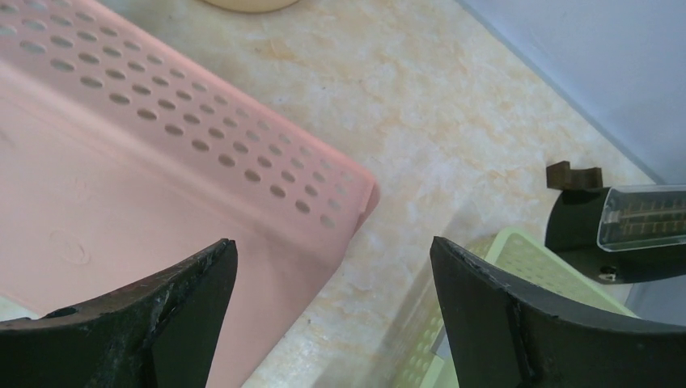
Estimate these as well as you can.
**Question:** How much distance separates the camera from point (540,79), in m? No need to be exact. Digits only.
**Answer:** 0.50

**Question:** Out of point (461,265) and point (379,18), which one is the farther away?
**Answer:** point (379,18)

**Question:** Point (273,72) from point (301,78), distance, in m? No need to be exact. Digits only.
**Answer:** 0.03

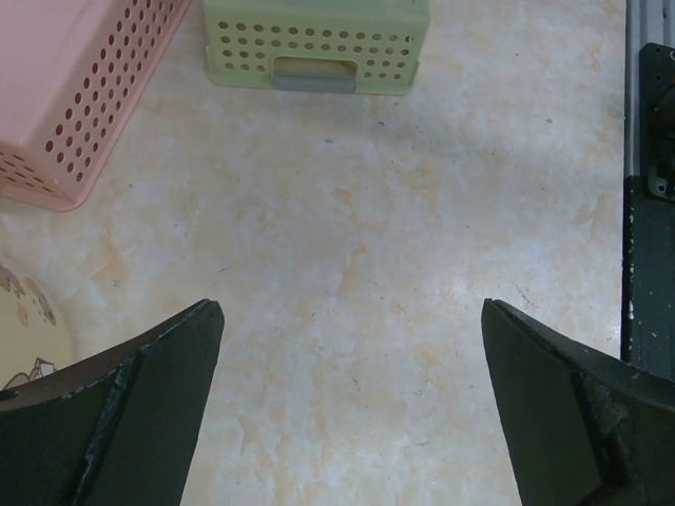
**Question:** How much distance separates the camera from point (602,267), in m? No need to be exact. Digits only.
**Answer:** 0.43

**Question:** Out of point (441,285) and point (111,443), which one is the farther away?
**Answer:** point (441,285)

**Question:** Point (61,258) from point (417,481), distance, in m? No need to be exact. Digits only.
**Answer:** 0.34

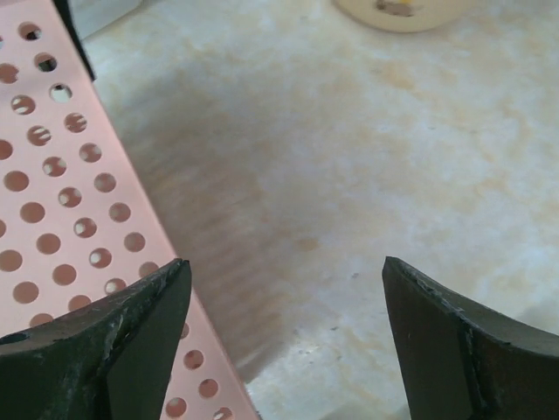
**Question:** How much distance separates the camera from point (190,339), in m? No need to be exact. Digits only.
**Answer:** 0.18

**Question:** Out of point (142,289) and point (493,175), which one is the farther away?
**Answer:** point (493,175)

**Question:** Point (493,175) from point (514,80), distance, in m? No need to be exact. Digits only.
**Answer:** 0.11

